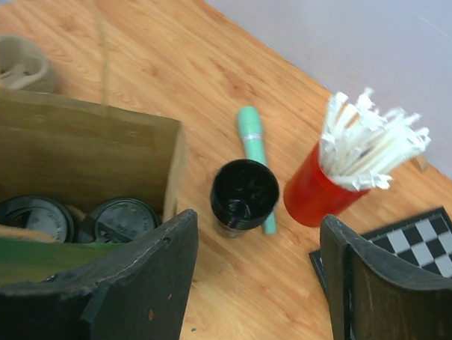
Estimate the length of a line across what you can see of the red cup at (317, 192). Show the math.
Actual span ≈ 9.1 cm
Edges: (296, 173), (340, 212)
Apparent span = √((340 - 296)² + (212 - 173)²) = 59 px
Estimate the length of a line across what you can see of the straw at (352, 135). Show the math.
Actual span ≈ 11.4 cm
Edges: (324, 120), (403, 163)
Apparent span = √((403 - 324)² + (163 - 120)²) = 90 px
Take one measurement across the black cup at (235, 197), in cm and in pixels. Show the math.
Actual span ≈ 9.3 cm
Edges: (211, 204), (278, 187)
Apparent span = √((278 - 211)² + (204 - 187)²) = 69 px
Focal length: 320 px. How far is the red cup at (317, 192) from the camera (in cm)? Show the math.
Distance = focal length · actual span / apparent span = 320 · 9.1 / 59 = 49.4 cm
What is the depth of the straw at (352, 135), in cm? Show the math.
Distance = focal length · actual span / apparent span = 320 · 11.4 / 90 = 40.5 cm
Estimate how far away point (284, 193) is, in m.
0.574
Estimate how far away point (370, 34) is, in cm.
59.3
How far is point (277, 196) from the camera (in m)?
0.430
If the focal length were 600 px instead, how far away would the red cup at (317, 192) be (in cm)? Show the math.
Distance = focal length · actual span / apparent span = 600 · 9.1 / 59 = 92.5 cm
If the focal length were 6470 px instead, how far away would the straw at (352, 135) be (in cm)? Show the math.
Distance = focal length · actual span / apparent span = 6470 · 11.4 / 90 = 819.5 cm
